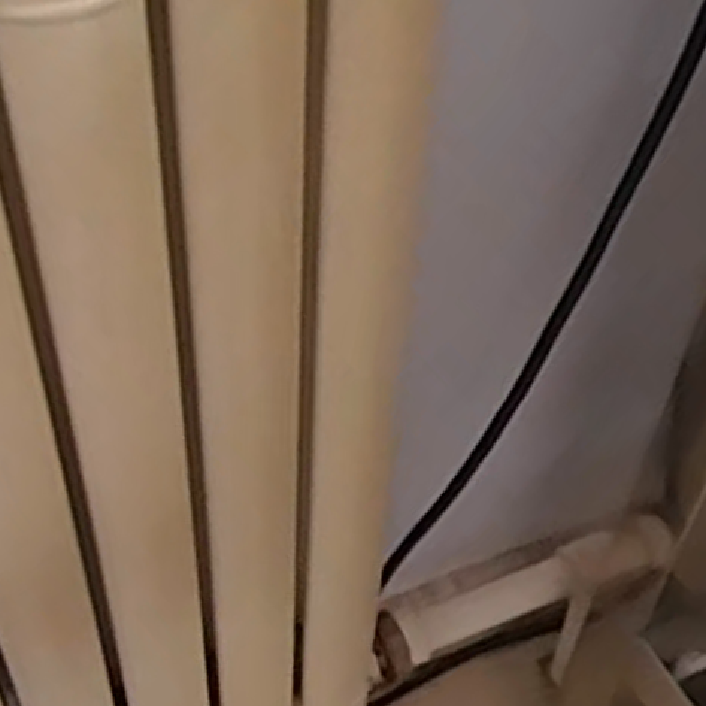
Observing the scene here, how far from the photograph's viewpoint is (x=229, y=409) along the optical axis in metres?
0.532

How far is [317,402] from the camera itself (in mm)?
559

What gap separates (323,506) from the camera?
0.622 metres

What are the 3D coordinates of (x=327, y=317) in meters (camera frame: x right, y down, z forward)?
(-0.012, -0.015, 0.528)

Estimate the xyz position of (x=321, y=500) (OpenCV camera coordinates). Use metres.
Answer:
(-0.017, 0.080, 0.617)

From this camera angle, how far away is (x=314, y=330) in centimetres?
52.9

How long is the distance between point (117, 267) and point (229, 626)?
9.95 inches

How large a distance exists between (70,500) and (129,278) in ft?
0.408

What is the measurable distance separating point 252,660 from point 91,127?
356 millimetres

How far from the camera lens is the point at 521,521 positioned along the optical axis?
3.103 ft

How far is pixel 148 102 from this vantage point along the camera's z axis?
1.335 ft

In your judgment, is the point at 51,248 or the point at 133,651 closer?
the point at 51,248

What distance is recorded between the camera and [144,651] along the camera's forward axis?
1.965 feet

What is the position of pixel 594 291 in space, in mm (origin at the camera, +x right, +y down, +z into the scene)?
(162, -39, 795)

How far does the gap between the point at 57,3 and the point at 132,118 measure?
2.01 inches

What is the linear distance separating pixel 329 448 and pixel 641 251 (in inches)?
11.94

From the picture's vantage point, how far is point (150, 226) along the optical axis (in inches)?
17.49

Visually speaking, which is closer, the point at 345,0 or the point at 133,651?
the point at 345,0

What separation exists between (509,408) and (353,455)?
13.6 cm

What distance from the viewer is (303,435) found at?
0.570m
